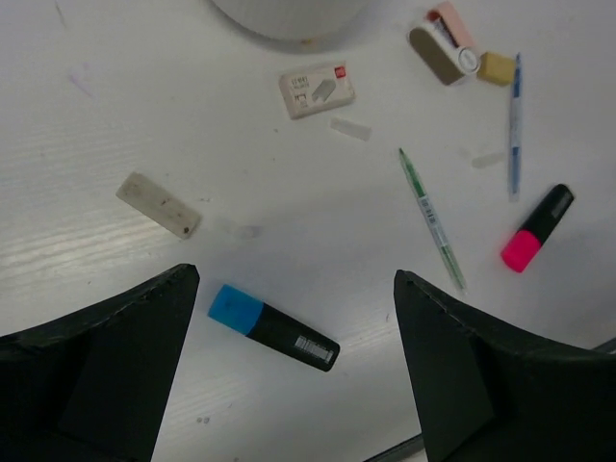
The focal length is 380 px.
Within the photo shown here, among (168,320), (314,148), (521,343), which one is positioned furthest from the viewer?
(314,148)

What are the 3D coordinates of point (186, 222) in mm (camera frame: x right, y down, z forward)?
(-84, -8, 261)

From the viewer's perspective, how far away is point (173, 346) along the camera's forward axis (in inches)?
5.12

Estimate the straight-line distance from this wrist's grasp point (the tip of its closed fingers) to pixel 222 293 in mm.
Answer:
132

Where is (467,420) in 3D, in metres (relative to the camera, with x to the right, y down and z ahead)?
(0.034, 0.040, 0.081)

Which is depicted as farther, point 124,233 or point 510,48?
point 510,48

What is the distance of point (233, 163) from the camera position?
0.926 feet

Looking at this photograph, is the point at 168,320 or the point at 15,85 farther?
the point at 15,85

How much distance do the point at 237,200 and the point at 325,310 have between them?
111mm

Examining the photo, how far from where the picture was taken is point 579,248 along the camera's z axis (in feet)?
1.28

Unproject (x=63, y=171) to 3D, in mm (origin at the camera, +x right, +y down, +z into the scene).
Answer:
(-162, -42, 247)

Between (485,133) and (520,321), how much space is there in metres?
0.18

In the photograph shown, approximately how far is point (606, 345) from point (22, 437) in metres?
0.51

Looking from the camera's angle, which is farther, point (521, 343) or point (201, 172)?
point (201, 172)

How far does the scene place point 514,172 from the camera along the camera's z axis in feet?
1.19

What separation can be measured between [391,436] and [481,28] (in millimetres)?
383

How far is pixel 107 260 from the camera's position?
25.5cm

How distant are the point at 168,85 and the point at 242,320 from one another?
176mm

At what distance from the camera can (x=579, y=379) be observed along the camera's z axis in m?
0.05

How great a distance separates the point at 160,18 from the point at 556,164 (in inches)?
15.25

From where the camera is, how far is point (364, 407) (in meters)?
0.31

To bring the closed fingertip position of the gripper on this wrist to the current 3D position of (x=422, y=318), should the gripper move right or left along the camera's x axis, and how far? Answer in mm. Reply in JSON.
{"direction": "right", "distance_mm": 40}

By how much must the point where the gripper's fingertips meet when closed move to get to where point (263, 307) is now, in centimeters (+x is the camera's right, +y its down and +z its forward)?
(-2.7, 3.6, 12.6)

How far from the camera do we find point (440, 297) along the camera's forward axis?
10.8 cm

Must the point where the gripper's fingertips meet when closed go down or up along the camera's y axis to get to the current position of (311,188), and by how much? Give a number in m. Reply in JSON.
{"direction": "up", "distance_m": 0.053}

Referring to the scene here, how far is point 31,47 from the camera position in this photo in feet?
0.80

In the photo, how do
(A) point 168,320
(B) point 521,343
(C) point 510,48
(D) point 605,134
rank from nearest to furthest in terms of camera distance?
(B) point 521,343 → (A) point 168,320 → (C) point 510,48 → (D) point 605,134
